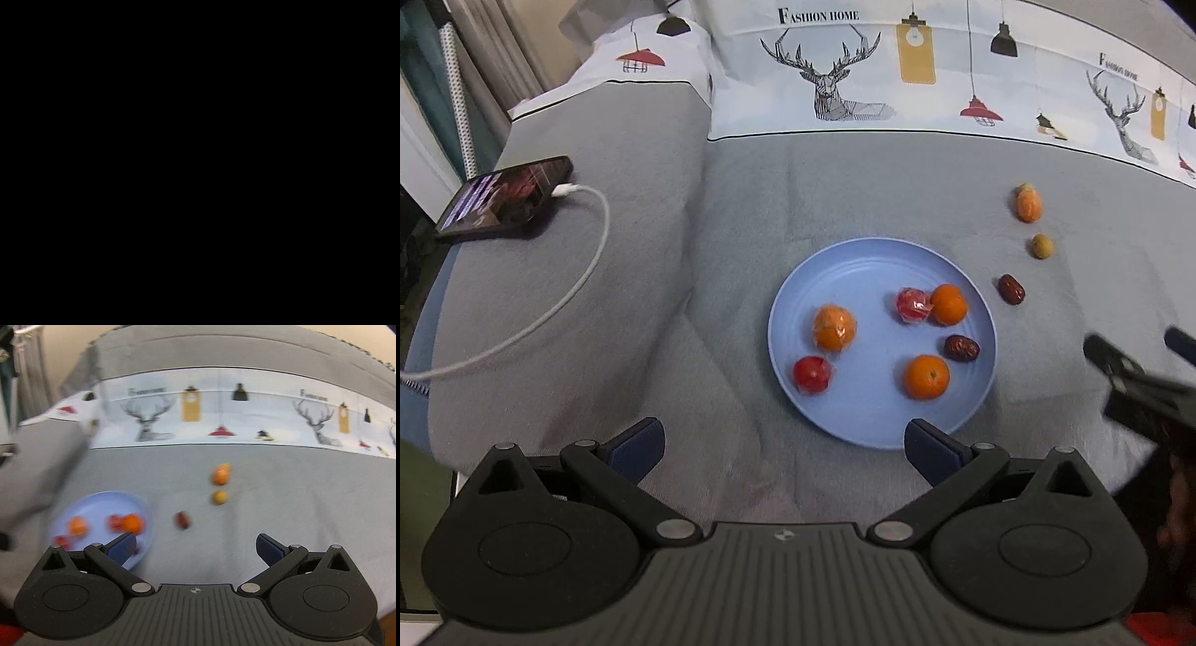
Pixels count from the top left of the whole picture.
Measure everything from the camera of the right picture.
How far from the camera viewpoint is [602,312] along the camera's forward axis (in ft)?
0.74

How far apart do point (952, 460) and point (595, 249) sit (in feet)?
0.80

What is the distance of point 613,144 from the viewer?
0.28m

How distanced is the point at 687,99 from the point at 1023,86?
57.0 centimetres

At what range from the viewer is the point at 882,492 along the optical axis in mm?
267

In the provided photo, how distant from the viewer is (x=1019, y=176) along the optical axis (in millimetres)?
408

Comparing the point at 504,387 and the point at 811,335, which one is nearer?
the point at 504,387

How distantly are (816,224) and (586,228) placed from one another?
244mm

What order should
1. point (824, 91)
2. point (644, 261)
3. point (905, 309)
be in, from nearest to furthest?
point (644, 261) < point (905, 309) < point (824, 91)

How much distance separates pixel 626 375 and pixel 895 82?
1.907 ft

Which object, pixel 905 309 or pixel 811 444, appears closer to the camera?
pixel 811 444

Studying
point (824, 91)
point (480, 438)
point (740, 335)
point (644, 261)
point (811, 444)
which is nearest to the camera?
point (480, 438)

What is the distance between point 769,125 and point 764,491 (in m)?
0.49

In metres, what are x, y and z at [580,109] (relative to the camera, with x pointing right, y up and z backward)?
(-0.225, 0.242, -0.300)

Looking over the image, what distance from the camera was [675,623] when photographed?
38mm

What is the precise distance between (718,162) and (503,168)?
0.916 ft

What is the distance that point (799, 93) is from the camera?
0.51 metres

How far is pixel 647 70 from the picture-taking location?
0.36m

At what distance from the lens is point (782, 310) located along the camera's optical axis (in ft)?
1.07

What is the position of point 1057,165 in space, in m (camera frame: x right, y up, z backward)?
(0.411, 0.258, -0.414)

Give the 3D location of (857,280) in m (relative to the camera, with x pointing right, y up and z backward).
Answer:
(0.066, 0.050, -0.347)

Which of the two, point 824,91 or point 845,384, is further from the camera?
point 824,91

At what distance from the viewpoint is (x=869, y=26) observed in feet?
1.42
